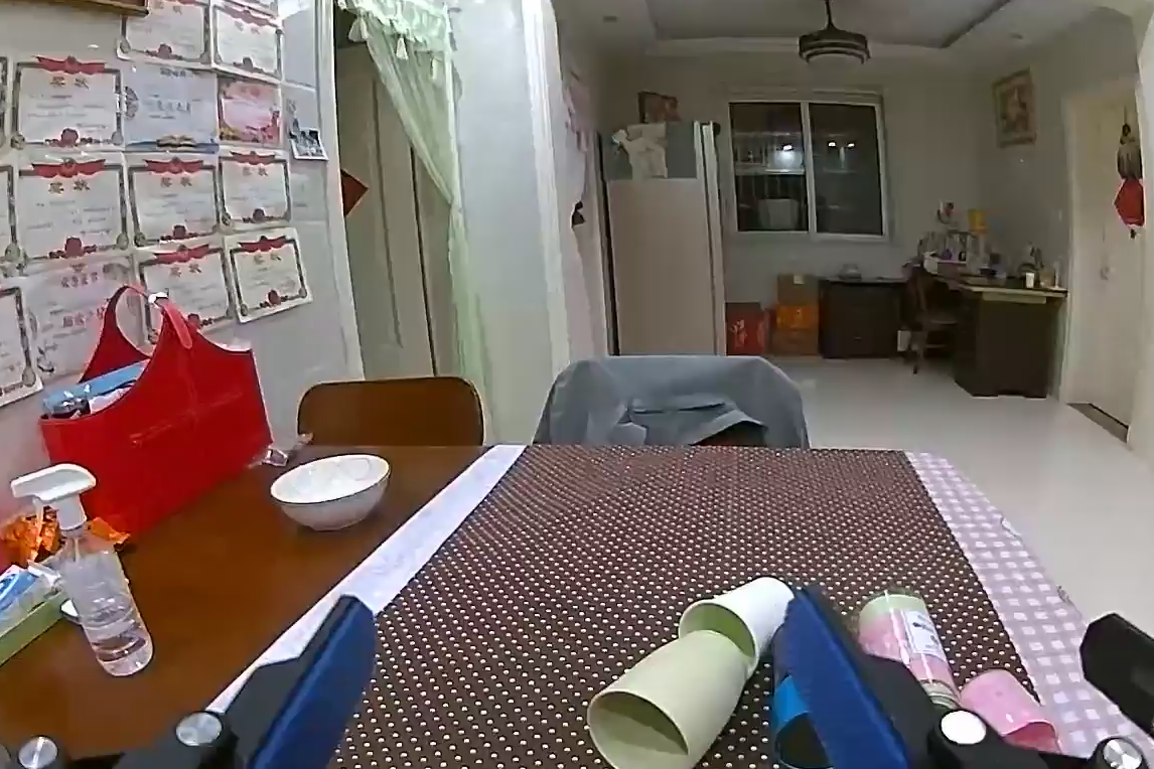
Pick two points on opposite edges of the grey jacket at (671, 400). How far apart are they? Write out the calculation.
Physical size ≈ 50.3 cm
Opposite edges: (546, 400), (802, 402)
Size in pixels = √((802 - 546)² + (402 - 400)²) = 256 px
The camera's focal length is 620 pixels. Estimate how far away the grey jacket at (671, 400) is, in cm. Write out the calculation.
Distance from the camera = focal length · physical size / size in pixels = 620 · 50.3 / 256 = 121.8 cm
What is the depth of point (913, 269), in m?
4.282
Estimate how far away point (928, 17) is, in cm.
304.1
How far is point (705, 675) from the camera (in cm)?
37.7
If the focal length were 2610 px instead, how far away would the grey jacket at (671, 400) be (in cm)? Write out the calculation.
Distance from the camera = focal length · physical size / size in pixels = 2610 · 50.3 / 256 = 512.8 cm
